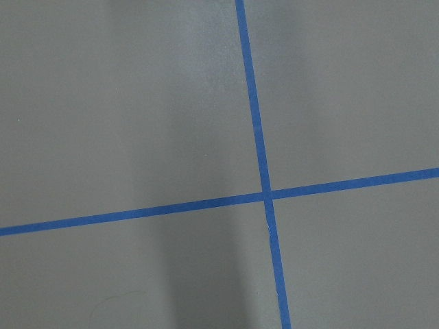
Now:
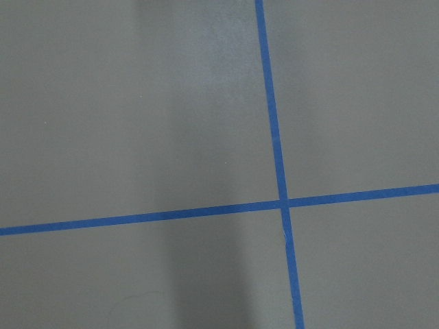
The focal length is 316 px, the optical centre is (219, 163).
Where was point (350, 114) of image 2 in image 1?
[335, 100]
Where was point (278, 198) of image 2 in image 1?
[261, 190]
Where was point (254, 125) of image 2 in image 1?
[235, 115]
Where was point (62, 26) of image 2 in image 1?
[33, 17]
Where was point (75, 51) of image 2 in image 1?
[47, 42]
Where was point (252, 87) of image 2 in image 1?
[231, 74]
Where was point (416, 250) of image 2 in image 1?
[406, 240]
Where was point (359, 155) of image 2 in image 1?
[344, 143]
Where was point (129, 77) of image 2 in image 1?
[105, 68]
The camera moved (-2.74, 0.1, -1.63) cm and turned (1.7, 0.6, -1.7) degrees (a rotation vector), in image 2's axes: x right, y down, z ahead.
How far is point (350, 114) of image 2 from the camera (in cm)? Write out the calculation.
Match in image 1: (335, 100)
Lens distortion: small
Without the rotation = (335, 100) rotated by (-1.7, -0.6, 1.7) degrees = (332, 113)
Shift in x = 332 − 350 = -18 px
Pixels from centre = 332 − 219 = 113 px
Depth = (focal length × move right − pixels from centre × move ahead) ÷ shift = (316 × (-2.74) − 113 × (-1.63)) ÷ (-18) = (-865.84 − (-184.19)) ÷ (-18) = -681.65 ÷ (-18) = 37.9 cm
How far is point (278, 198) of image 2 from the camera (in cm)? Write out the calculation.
Match in image 1: (261, 190)
Lens distortion: small
Without the rotation = (261, 190) rotated by (-1.7, -0.6, 1.7) degrees = (257, 201)
Shift in x = 257 − 278 = -21 px
Pixels from centre = 257 − 219 = 38 px
Depth = (focal length × move right − pixels from centre × move ahead) ÷ shift = (316 × (-2.74) − 38 × (-1.63)) ÷ (-21) = (-865.84 − (-61.94)) ÷ (-21) = -803.9 ÷ (-21) = 38.3 cm
